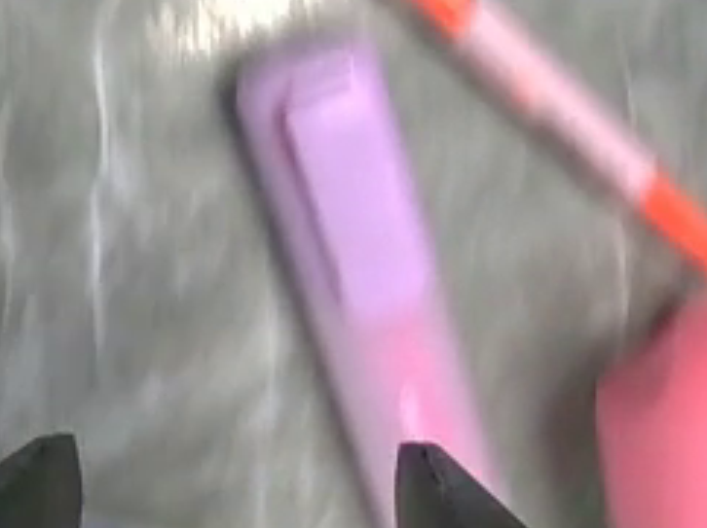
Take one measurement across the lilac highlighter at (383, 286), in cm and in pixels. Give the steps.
Actual span ≈ 2.2 cm
Endpoints: (306, 309), (432, 272)
Span in pixels = sqrt((432 - 306)^2 + (309 - 272)^2) = 131 px
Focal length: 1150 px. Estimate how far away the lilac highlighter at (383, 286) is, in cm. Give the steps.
Distance = focal length * actual span / span in pixels = 1150 * 2.2 / 131 = 19.3 cm
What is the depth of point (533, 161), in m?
0.208
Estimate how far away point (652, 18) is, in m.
0.204
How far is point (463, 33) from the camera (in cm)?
18.8
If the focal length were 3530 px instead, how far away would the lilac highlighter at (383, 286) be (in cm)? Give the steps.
Distance = focal length * actual span / span in pixels = 3530 * 2.2 / 131 = 59.3 cm
